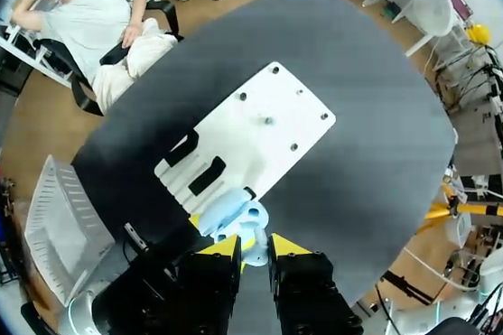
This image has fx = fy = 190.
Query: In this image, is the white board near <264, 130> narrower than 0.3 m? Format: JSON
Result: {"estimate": true}
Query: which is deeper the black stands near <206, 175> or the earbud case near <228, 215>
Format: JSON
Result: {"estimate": "black stands"}
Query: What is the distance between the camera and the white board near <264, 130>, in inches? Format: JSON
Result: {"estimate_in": 12}
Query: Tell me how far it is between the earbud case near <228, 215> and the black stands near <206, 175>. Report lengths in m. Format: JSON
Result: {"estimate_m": 0.15}
